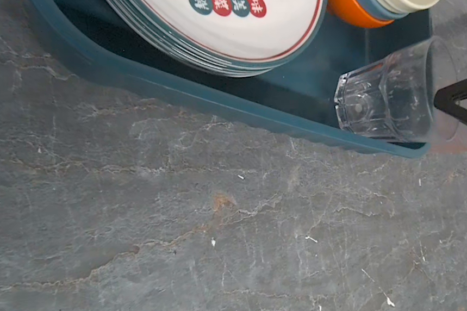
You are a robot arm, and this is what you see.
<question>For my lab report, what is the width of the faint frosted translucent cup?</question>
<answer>0.092m</answer>
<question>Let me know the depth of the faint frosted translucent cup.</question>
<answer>0.315m</answer>
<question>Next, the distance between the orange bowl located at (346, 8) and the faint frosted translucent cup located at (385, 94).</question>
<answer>0.088m</answer>
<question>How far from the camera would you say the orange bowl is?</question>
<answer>0.340m</answer>
